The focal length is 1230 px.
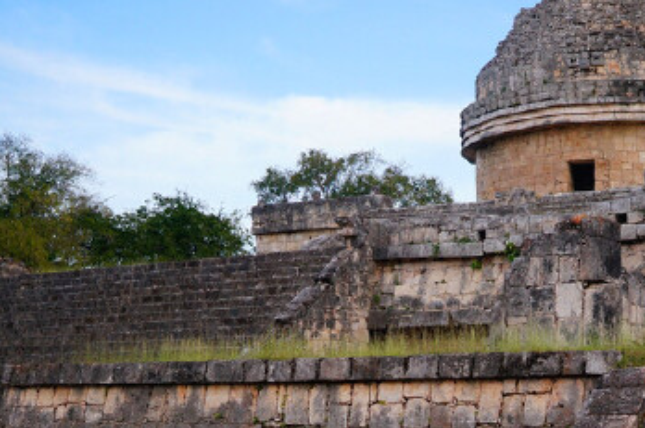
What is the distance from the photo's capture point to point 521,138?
2109cm

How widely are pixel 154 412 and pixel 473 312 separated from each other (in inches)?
228

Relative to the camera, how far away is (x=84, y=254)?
3512 centimetres

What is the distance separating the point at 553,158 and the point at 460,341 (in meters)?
10.8

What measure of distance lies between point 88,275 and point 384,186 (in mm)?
21711

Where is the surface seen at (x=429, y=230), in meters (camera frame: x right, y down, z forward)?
(1.44, 0.23, 16.66)

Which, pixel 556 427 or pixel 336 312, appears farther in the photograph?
pixel 336 312

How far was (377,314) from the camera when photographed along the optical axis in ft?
54.7

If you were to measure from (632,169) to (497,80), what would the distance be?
289cm

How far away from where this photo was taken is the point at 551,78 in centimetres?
2051

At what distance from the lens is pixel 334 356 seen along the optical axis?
1026cm

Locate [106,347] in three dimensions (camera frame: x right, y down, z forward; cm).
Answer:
(-308, 191, 1790)

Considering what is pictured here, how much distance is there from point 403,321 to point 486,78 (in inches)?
269

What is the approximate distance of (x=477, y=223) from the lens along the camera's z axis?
1635 centimetres

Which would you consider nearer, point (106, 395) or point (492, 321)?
point (106, 395)

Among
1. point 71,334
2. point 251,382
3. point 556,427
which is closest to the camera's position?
point 556,427

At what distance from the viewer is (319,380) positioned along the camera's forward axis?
32.8 feet

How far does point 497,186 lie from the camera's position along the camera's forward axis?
2142 cm

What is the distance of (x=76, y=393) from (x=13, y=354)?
7.84 meters

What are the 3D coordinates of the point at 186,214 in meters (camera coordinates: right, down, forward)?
(-3.44, 0.00, 31.54)

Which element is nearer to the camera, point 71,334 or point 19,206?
point 71,334

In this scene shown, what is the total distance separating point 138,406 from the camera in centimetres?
1118

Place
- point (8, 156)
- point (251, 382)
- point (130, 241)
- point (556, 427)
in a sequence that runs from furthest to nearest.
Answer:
point (8, 156)
point (130, 241)
point (251, 382)
point (556, 427)
